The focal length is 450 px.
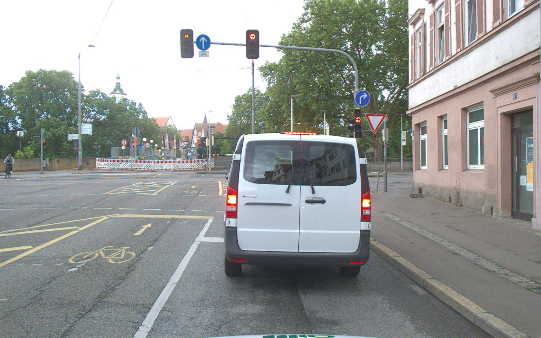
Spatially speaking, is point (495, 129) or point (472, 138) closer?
point (495, 129)

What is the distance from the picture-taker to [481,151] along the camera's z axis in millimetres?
13196

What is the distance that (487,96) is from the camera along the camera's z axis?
12.3 m

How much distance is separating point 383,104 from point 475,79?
40.1 meters

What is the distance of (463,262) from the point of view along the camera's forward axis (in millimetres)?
6911

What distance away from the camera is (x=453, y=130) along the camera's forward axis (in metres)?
14.8

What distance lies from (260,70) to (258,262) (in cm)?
4147

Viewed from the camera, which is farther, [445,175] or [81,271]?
[445,175]

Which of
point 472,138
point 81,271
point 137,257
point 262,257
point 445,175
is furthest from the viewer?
point 445,175

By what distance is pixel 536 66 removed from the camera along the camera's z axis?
9.94 meters

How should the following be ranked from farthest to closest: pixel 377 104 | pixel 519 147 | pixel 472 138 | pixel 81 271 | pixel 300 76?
pixel 377 104, pixel 300 76, pixel 472 138, pixel 519 147, pixel 81 271

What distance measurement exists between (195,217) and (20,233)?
13.4 ft

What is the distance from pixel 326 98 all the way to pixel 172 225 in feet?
109

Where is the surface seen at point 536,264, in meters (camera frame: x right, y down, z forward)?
(3.93, 1.41, 6.85)

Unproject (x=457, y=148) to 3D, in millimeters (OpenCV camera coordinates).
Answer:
(5832, -539, 14522)

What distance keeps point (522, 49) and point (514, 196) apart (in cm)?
344

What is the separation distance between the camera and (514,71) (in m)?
10.8

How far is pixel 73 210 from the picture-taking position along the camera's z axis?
497 inches

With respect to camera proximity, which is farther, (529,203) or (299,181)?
(529,203)

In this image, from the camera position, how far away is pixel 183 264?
22.6 ft

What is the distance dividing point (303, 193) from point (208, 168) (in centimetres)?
4239

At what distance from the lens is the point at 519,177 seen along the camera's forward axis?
11166 millimetres

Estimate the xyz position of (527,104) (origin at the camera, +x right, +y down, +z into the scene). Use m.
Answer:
(5.72, -1.33, 10.32)
